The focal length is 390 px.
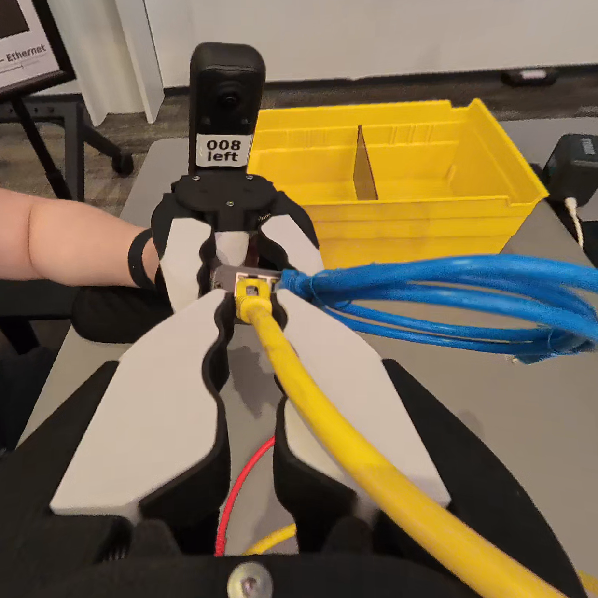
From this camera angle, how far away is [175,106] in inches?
100.57

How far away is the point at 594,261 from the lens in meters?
0.480

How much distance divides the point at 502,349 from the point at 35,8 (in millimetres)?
946

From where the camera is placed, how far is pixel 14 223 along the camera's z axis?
0.385m

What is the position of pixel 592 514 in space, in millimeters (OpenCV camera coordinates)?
(207, 156, 299)

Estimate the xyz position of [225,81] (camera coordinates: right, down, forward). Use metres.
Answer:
(-0.046, -0.127, 0.231)

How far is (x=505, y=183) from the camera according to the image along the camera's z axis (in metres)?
0.450

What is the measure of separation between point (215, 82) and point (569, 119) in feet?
2.306

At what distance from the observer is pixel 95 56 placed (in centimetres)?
228.0

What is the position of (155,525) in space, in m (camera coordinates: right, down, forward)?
(-0.023, 0.035, 0.056)

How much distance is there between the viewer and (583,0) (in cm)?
253.4

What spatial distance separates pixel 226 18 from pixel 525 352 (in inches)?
114.02

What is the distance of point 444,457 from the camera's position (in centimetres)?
7.3

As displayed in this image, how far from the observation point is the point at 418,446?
7.5cm

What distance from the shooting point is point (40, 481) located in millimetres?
61
